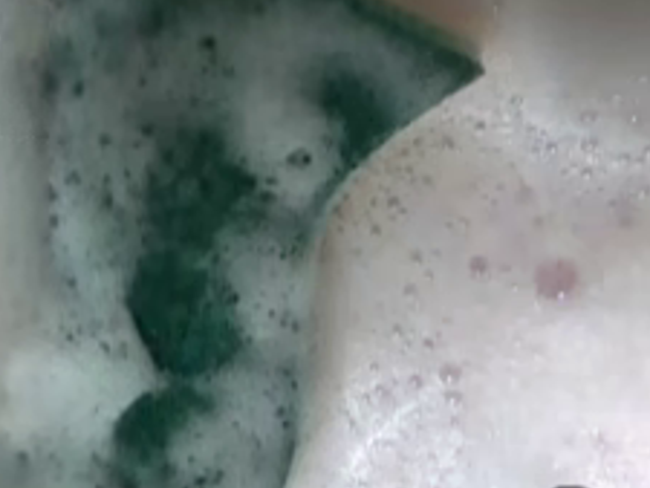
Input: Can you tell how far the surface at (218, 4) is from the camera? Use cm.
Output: 15.6 centimetres
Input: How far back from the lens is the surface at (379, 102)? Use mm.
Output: 165 millimetres
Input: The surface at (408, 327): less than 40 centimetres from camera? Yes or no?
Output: yes
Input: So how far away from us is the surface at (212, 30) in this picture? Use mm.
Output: 157 millimetres
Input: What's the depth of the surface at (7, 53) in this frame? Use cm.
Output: 16.5 centimetres
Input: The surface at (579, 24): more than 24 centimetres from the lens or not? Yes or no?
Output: no
